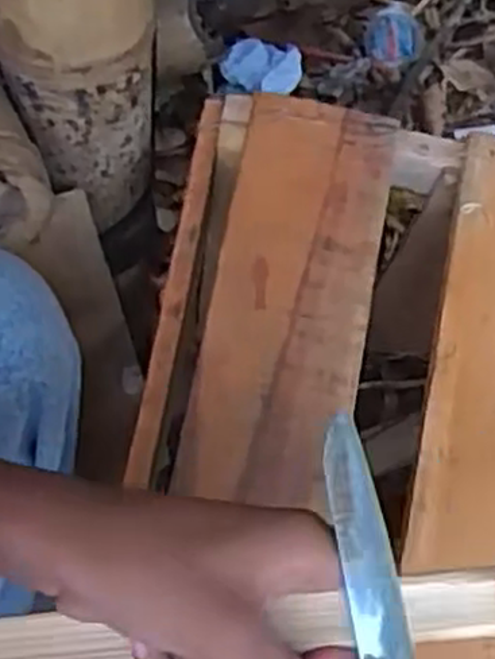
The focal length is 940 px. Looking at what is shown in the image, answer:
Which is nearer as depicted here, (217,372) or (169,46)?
(217,372)

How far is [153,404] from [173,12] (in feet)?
0.874

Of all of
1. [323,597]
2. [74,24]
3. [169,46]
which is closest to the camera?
[323,597]

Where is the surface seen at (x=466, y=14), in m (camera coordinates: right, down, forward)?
(0.288, -0.415, 1.250)

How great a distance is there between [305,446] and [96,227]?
215mm

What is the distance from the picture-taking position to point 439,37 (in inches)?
48.08

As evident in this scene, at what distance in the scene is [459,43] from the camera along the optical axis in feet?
4.031

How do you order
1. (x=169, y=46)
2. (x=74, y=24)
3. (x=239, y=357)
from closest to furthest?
(x=74, y=24) < (x=239, y=357) < (x=169, y=46)

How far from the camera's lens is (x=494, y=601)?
0.318 meters

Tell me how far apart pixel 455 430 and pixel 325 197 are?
0.147 metres

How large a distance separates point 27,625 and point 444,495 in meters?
0.237

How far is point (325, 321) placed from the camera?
0.506 m

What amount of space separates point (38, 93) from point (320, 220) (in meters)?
0.165

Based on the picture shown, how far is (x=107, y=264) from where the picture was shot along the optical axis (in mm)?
638

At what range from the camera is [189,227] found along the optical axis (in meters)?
0.535

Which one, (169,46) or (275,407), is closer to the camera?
(275,407)

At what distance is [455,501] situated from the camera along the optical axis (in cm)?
48.9

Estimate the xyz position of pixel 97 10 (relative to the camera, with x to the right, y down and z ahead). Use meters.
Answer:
(-0.071, -0.152, 0.452)

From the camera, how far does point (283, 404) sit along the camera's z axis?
496mm

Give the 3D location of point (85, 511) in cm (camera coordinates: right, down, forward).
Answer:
(-5.5, 6.2, 31.5)

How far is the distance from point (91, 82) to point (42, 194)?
6.3 cm

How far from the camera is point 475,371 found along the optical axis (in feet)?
1.665
